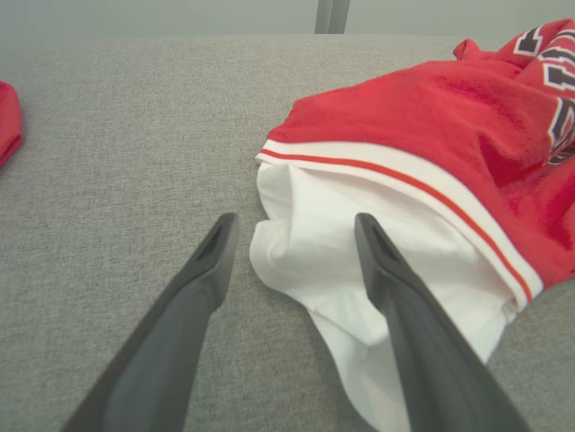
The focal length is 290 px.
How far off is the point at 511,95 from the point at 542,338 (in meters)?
0.115

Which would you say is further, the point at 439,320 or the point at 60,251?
the point at 60,251

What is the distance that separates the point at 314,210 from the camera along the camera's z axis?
0.119 metres

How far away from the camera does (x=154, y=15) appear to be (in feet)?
1.771

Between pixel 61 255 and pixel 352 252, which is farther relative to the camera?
pixel 61 255

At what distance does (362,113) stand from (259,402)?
140 millimetres

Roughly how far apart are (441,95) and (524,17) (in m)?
0.940

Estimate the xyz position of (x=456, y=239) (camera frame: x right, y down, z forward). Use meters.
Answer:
(0.063, 0.009, 0.110)

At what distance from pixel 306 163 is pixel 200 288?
0.092 metres

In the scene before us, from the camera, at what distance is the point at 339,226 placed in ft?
0.379

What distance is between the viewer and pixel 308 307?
0.410 ft

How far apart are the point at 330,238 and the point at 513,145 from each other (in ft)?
0.296

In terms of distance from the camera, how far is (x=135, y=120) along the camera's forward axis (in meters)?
0.199

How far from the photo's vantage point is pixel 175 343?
0.210ft

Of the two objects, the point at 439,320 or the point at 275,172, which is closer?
the point at 439,320

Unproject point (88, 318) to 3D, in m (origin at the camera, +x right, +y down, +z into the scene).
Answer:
(-0.084, 0.043, 0.121)

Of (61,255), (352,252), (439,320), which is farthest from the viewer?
(61,255)

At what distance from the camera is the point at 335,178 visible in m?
0.136

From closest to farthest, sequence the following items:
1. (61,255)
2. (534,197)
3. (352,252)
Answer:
(352,252) → (61,255) → (534,197)

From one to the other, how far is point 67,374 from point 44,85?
0.234m

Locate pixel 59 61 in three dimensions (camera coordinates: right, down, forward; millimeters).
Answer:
(-214, -145, 259)

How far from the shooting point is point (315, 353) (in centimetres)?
12.3

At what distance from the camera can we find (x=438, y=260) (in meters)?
0.112
